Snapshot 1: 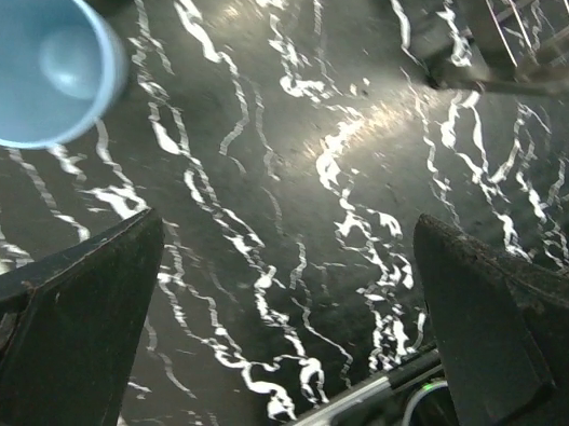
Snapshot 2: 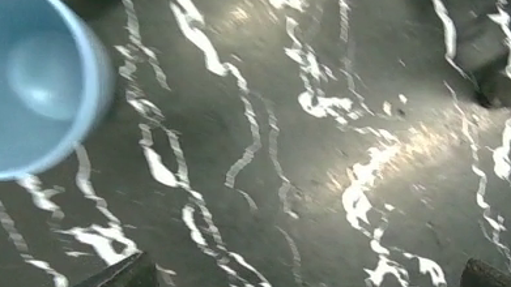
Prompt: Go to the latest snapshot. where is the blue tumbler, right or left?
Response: left

